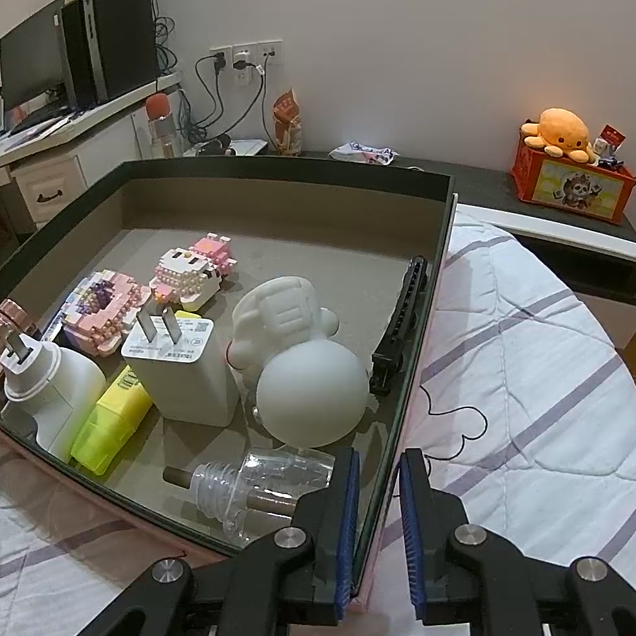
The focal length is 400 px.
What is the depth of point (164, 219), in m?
0.285
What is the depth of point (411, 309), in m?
0.199
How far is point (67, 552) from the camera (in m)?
0.128
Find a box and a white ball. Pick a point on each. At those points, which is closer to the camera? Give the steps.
Box: pixel (554, 182), depth ≈ 91.7 cm
White ball: pixel (313, 389), depth ≈ 14.5 cm
Comparison: 14.5 < 91.7
Closer to the camera: white ball
